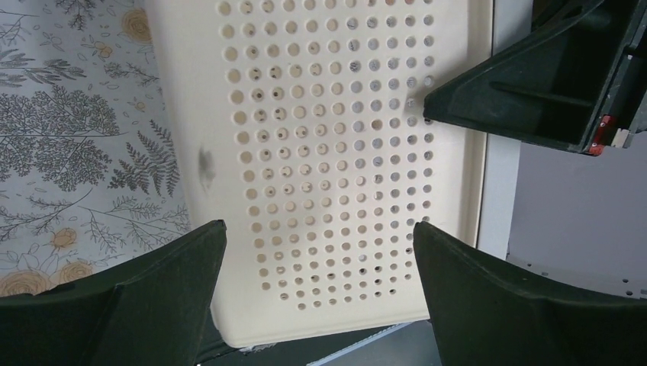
**If I'm looking through this camera, how far away is the spot at pixel (239, 68)? Reply in plain English.**
The camera is separated from the spot at pixel (239, 68) by 16.7 cm.

**Give me the range from the camera to the spot at pixel (296, 223). Reply in plain English.**
The spot at pixel (296, 223) lies at roughly 19.6 cm from the camera.

**What's the z-distance of the spot at pixel (522, 49) from the camera? Reply in plain English.**
In camera coordinates, the spot at pixel (522, 49) has a depth of 15.7 cm.

**How much farther from the viewer is the spot at pixel (519, 189) than the spot at pixel (352, 50)? Reply in plain English.**
The front-to-back separation from the spot at pixel (352, 50) back to the spot at pixel (519, 189) is 64.7 cm.

